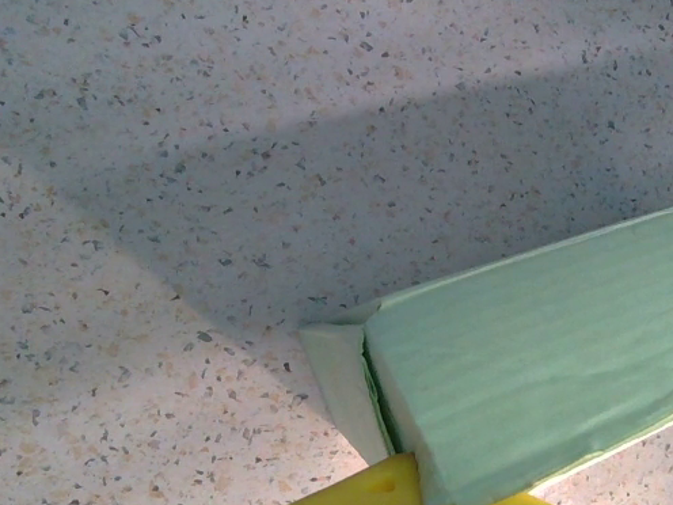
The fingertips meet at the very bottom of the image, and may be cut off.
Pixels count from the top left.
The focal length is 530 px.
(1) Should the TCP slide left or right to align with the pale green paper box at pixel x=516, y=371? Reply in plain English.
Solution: My answer: right.
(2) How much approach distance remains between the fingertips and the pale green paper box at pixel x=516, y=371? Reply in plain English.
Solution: Approx. 0.006 m.
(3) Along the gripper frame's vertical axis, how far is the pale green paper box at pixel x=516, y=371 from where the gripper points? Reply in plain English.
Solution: Approximately 0.022 m up.
